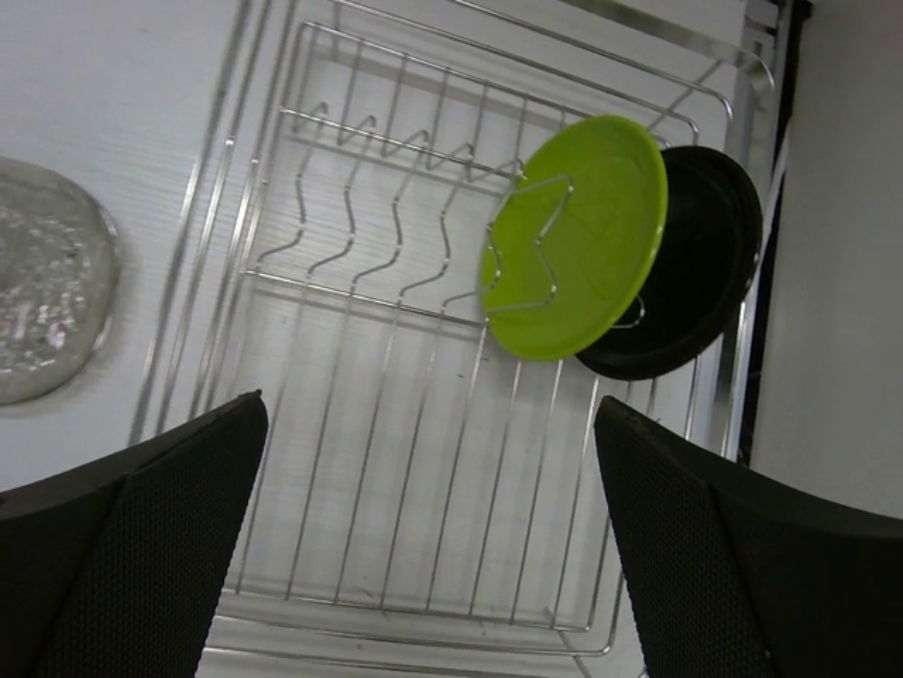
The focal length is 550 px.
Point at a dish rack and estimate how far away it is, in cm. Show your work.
Location: (428, 519)
Edges: (163, 294), (713, 398)
Span in the image = √((713 - 163)² + (398 - 294)²) = 560 px
Actual span ≈ 41.6 cm
Depth = focal length × actual span / span in the image = 550 × 41.6 / 560 = 40.9 cm
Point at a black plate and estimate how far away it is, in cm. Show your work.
Location: (700, 276)
Edges: (638, 379), (731, 159)
Span in the image = √((731 - 638)² + (379 - 159)²) = 239 px
Actual span ≈ 13.3 cm
Depth = focal length × actual span / span in the image = 550 × 13.3 / 239 = 30.6 cm
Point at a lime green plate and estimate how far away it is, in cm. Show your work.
Location: (597, 173)
Edges: (513, 352), (638, 124)
Span in the image = √((638 - 513)² + (352 - 124)²) = 260 px
Actual span ≈ 14.5 cm
Depth = focal length × actual span / span in the image = 550 × 14.5 / 260 = 30.7 cm
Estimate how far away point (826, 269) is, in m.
0.45
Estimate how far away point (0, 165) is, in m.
0.33
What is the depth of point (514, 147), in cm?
41.2
